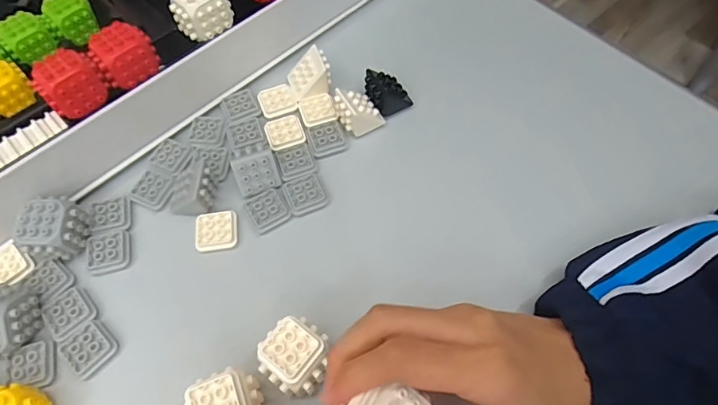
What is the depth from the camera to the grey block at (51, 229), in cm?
30.8
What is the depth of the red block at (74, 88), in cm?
30.4
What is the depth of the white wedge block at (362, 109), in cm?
35.8
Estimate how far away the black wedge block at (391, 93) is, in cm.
36.8
